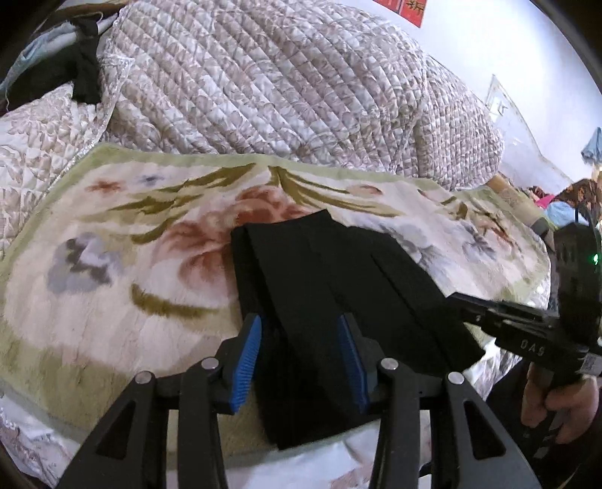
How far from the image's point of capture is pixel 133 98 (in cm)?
30.3

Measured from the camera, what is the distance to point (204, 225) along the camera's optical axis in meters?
0.26

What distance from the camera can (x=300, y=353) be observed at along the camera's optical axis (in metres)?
0.14

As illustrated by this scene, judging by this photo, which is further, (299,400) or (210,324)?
(210,324)

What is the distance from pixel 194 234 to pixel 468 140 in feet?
3.19

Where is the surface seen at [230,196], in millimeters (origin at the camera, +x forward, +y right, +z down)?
(311, -95, -87)

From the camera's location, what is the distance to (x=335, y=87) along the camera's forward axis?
0.43m

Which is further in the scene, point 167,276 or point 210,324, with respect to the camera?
point 167,276

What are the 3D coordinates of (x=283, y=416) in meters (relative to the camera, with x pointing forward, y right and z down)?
(0.115, -0.008, 0.095)

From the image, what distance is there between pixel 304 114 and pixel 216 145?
0.21m

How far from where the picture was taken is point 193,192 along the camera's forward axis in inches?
11.77

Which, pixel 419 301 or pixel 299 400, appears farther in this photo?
pixel 419 301

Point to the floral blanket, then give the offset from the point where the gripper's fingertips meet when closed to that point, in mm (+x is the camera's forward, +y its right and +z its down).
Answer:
[124, 263], offset (47, -167, -29)

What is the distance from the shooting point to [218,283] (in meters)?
0.20

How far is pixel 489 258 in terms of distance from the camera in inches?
14.01

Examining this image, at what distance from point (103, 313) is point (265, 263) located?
144 millimetres

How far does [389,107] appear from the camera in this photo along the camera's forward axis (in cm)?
46.5

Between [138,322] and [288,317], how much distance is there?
0.381ft

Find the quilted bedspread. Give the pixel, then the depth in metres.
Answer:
[263, 87], 0.411 metres
